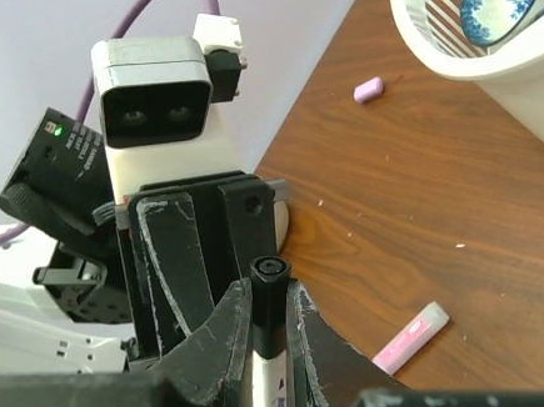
I'd like to know how much farther pixel (460, 117) is than pixel (175, 73) from where the camera is.
[A] 341 millimetres [B] 490 millimetres
[A]
Out of pixel (126, 50) and pixel (483, 184), which is closer in?
[A] pixel (126, 50) [B] pixel (483, 184)
[A]
Please compute the straight-line distance between pixel (175, 73) and pixel (483, 184).
[A] 173 millimetres [B] 83 millimetres [C] 361 millimetres
[C]
Would pixel (442, 194) be more than 700 millimetres from the camera in this shot?
[A] No [B] Yes
[A]
Looking at this photo, what's the depth of pixel (120, 81)?
[A] 364 millimetres [B] 177 millimetres
[B]
What's the depth to pixel (153, 121)?
[A] 200 millimetres [B] 312 millimetres
[A]
